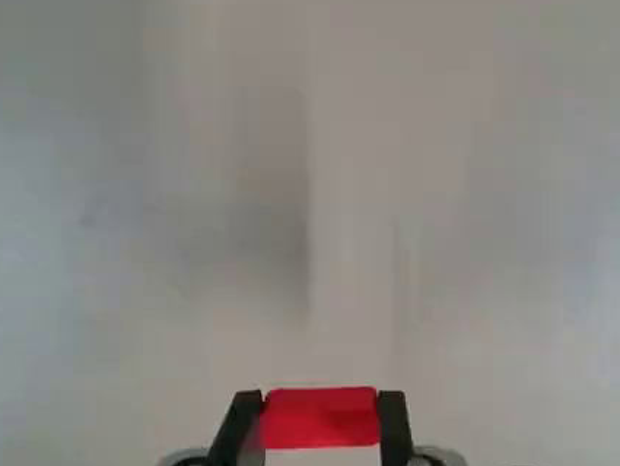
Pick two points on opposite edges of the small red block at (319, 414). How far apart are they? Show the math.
Actual span ≈ 1.5 cm
Opposite edges: (319, 389), (320, 447)
Span in the image = √((320 − 319)² + (447 − 389)²) = 58 px
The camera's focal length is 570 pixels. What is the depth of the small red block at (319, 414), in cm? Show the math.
Depth = focal length × actual span ÷ span in the image = 570 × 1.5 ÷ 58 = 14.7 cm
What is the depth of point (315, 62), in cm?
19.5
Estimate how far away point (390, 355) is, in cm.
21.7
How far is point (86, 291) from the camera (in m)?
0.22
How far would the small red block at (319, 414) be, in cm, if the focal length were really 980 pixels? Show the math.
Depth = focal length × actual span ÷ span in the image = 980 × 1.5 ÷ 58 = 25.3 cm
